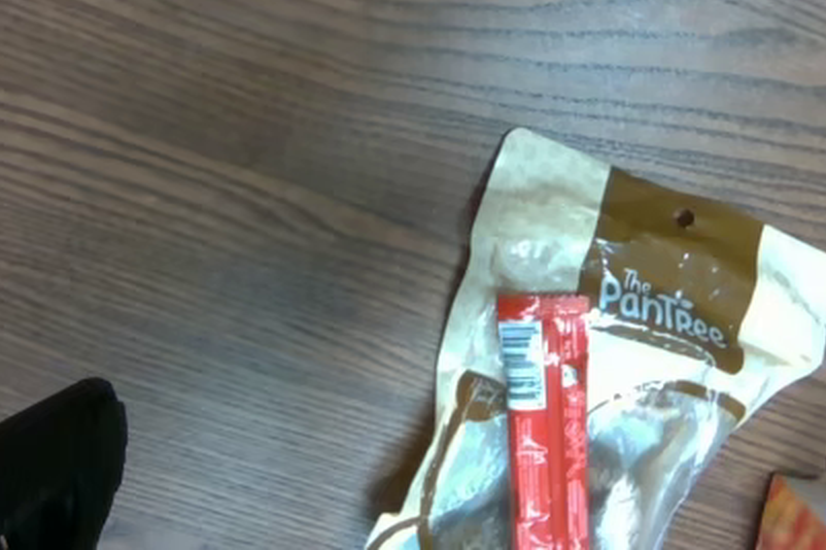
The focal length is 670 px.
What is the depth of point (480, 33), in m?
0.256
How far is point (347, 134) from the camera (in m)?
0.259
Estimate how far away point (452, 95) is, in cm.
25.9
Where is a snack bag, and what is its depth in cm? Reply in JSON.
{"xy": [709, 291], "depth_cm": 25.7}
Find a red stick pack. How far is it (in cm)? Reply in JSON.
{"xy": [540, 320], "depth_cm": 24.4}
